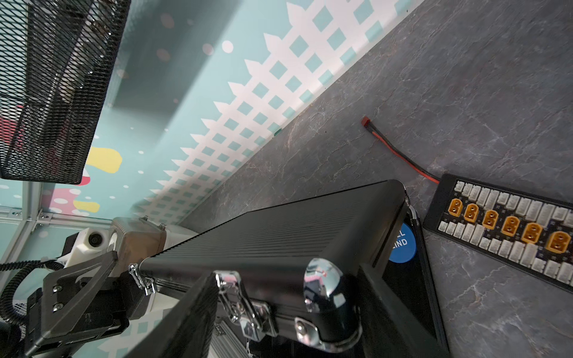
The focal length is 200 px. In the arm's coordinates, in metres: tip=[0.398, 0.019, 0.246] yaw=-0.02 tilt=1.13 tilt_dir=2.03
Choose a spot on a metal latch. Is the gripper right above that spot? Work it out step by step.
Metal latch: pixel (247, 312)
Where the gripper would land: (285, 288)
Error right in the image ≈ -0.026 m
Error up in the image ≈ -0.012 m
Image right, in the arm's axes = (cos(yaw), sin(yaw)) = (cos(-0.02), sin(-0.02)) = (1.000, -0.020)
Image up, in the arm's axes = (-sin(yaw), cos(yaw)) = (0.020, 1.000)
Move = error right × image right + error up × image up = -0.026 × (1.000, -0.020) + (-0.012) × (0.020, 1.000) = (-0.026, -0.011) m
Target = tip + move = (0.398, 0.019) + (-0.026, -0.011) = (0.372, 0.008) m
Length of the move = √((-0.026)² + (-0.011)²) = 0.028 m
Lined up (within 0.02 m)? 0.028 ≥ 0.02, so no
